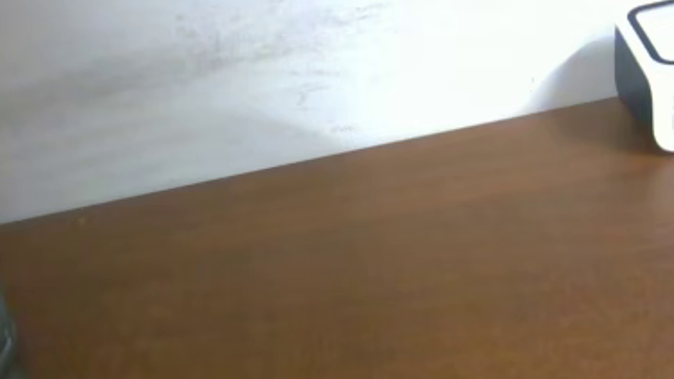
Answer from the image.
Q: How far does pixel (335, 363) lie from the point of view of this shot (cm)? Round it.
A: 35 cm
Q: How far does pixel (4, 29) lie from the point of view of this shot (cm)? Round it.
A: 59 cm
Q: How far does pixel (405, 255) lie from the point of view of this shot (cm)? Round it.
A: 44 cm
